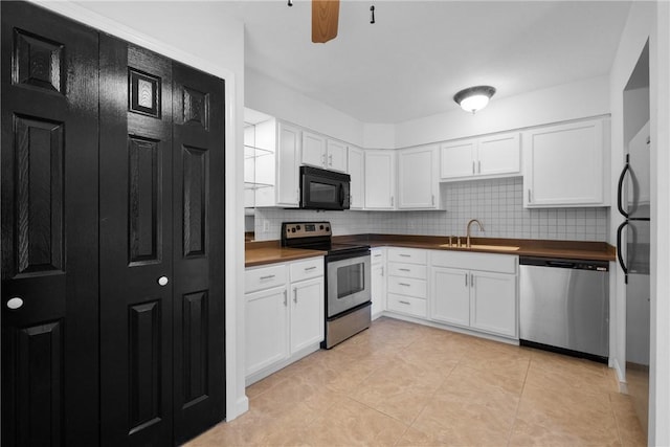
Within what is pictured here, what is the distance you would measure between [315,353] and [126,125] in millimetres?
2271

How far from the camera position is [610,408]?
78.0 inches

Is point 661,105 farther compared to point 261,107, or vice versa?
point 261,107

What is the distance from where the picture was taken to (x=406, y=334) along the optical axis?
329cm

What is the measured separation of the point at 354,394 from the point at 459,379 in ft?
2.67

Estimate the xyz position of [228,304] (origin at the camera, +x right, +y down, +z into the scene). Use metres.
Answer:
(-0.64, 0.48, 1.90)

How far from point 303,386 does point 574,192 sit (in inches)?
114

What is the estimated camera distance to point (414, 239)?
4.28 meters

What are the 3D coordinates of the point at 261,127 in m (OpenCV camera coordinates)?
(-0.69, -0.90, 2.96)

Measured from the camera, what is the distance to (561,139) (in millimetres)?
2963

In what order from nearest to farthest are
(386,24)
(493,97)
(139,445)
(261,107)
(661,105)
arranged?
(661,105) → (139,445) → (386,24) → (261,107) → (493,97)

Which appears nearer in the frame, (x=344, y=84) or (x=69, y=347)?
(x=69, y=347)

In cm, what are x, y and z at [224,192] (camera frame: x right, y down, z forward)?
(-65, -18, 186)

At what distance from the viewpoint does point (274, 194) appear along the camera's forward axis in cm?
288

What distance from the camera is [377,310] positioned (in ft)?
12.3

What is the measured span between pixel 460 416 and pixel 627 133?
7.28ft

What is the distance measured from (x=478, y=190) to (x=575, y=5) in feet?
6.86

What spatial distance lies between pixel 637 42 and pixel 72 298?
10.0 ft

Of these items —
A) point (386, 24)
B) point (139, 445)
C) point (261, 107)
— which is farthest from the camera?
point (261, 107)

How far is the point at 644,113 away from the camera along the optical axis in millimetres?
2096

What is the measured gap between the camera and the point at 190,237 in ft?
5.60

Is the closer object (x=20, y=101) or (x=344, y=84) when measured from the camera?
(x=20, y=101)

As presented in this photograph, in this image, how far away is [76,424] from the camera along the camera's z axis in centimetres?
134
